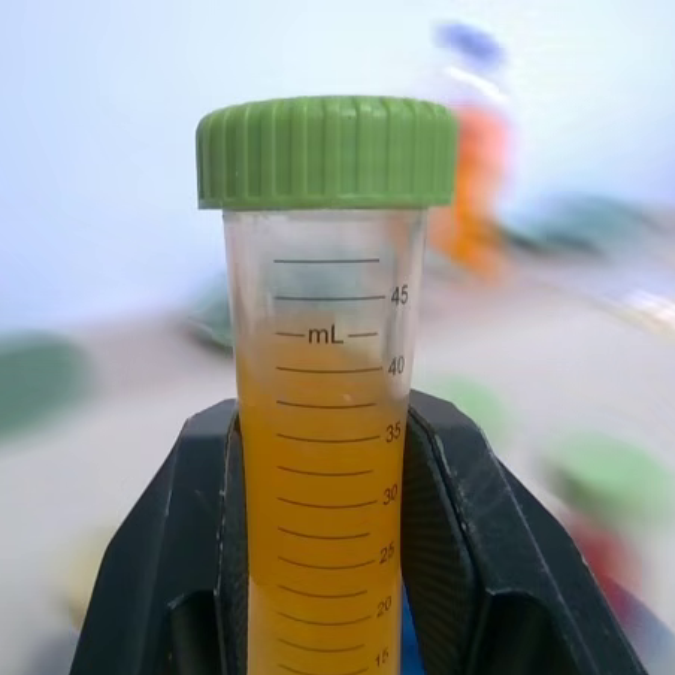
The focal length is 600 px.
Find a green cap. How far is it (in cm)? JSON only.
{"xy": [305, 153], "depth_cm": 6.6}
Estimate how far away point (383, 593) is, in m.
0.088
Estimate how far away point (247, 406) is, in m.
0.085
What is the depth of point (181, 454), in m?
0.078
